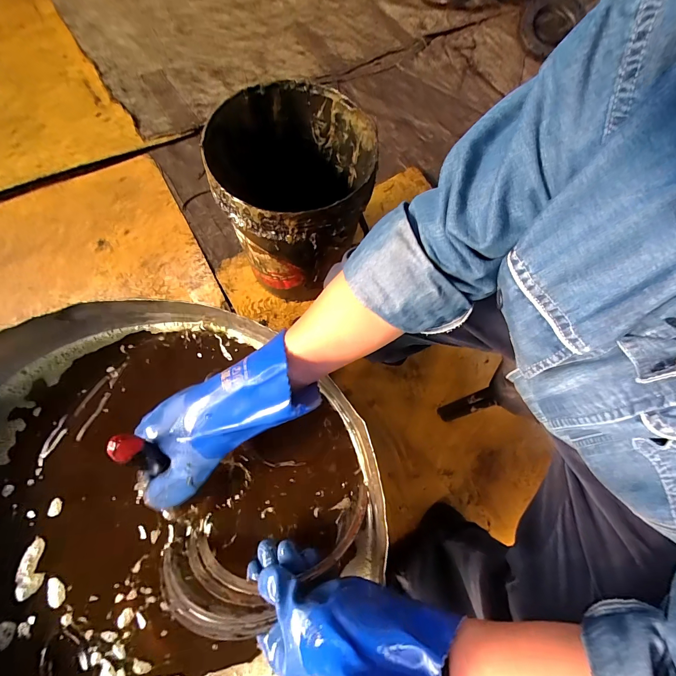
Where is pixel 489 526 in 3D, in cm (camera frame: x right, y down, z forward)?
(31.1, 38.7, 69.9)

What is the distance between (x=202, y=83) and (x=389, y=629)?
3.984ft

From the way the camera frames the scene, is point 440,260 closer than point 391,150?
Yes

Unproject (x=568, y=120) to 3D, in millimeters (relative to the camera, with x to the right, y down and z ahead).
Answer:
(128, -121, 189)

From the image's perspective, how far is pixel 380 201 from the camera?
0.892m

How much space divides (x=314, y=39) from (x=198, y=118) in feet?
1.273

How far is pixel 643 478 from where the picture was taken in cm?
25.2

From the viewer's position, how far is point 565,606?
300 millimetres

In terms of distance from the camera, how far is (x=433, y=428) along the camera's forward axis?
30.00 inches

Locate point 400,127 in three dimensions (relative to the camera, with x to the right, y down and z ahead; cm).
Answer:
(17.7, -60.0, 97.0)

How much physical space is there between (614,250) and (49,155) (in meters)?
1.279

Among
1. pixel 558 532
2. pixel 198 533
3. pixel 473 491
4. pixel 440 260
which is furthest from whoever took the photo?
pixel 473 491

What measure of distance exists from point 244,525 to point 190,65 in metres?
1.160

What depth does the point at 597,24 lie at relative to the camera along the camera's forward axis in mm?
174

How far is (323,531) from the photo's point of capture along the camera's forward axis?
41.7 centimetres

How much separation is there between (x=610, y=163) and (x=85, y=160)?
118.1 centimetres

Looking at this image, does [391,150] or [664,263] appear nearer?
[664,263]

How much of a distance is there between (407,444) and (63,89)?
140.0cm

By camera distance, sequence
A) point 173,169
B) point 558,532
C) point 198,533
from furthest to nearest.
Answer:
point 173,169, point 198,533, point 558,532

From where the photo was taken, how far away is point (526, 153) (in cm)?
20.5

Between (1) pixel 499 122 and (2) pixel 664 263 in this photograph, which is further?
(1) pixel 499 122

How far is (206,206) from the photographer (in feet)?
2.924

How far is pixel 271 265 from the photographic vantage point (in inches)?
26.80
